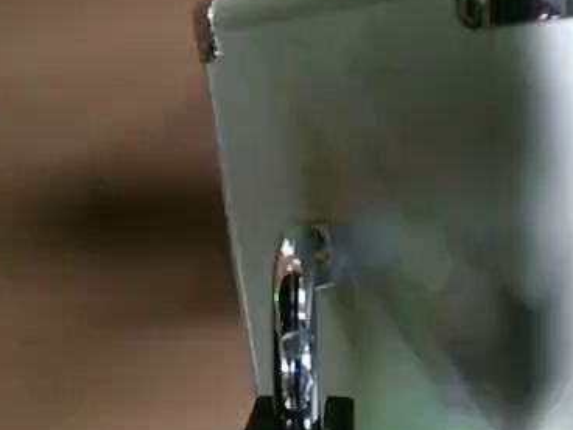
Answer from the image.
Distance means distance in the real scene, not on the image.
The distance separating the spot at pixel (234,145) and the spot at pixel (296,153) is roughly 2.6 cm.
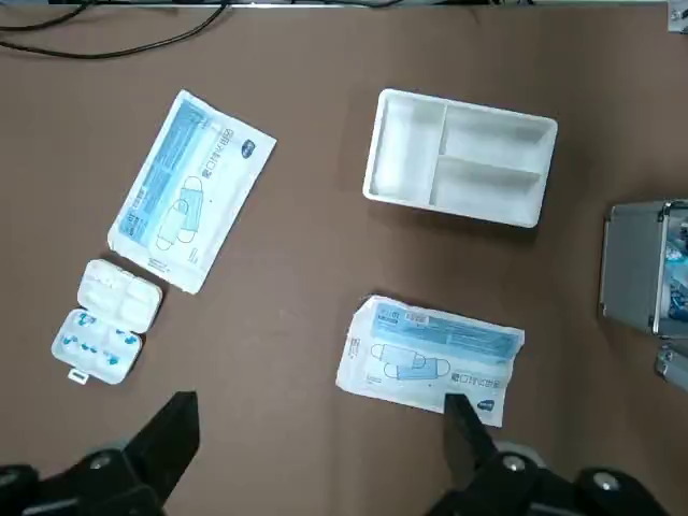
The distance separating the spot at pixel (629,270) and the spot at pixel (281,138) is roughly 48.4 cm.
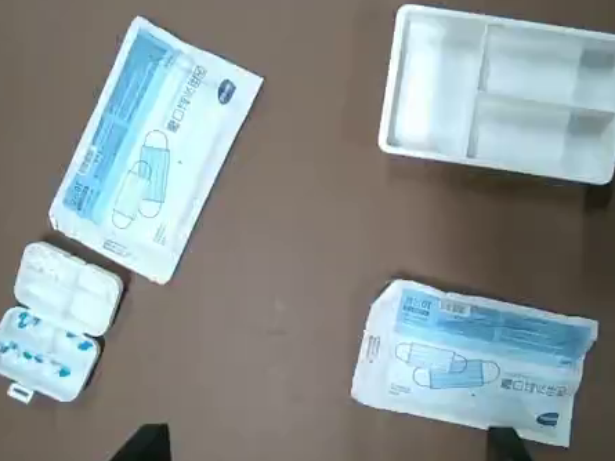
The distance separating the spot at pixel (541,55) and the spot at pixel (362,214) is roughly 24.6 cm.
